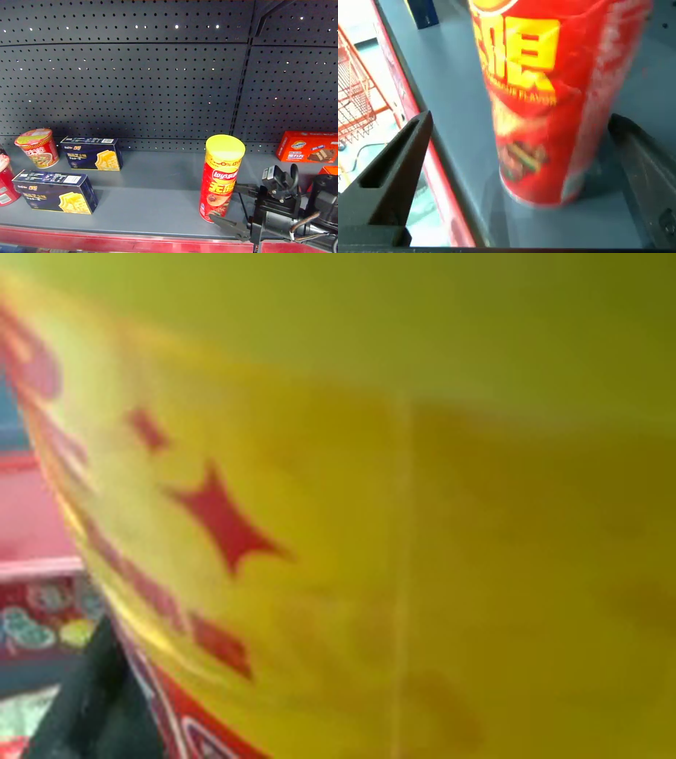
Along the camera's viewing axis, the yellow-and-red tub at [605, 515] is 4 cm out.
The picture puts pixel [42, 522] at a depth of 31 cm.
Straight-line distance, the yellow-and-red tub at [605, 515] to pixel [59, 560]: 29 cm.
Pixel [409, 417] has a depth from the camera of 4 cm.
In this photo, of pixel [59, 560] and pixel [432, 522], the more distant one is pixel [59, 560].
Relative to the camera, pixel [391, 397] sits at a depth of 4 cm.
